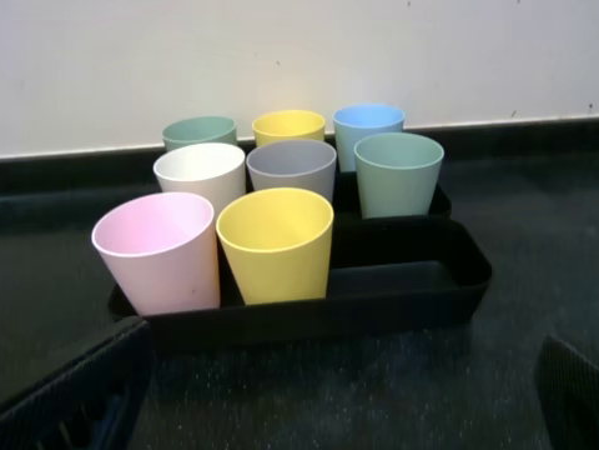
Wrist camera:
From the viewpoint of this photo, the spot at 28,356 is 29.5 cm away.
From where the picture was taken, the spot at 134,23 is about 43.0 cm away.
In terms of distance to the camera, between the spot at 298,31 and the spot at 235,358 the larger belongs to the spot at 298,31.
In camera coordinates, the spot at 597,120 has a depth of 48.1 cm.
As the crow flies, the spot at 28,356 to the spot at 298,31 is 37.5 cm.
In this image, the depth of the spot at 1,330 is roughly 32.0 cm.
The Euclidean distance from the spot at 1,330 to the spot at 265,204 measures 22.6 cm.
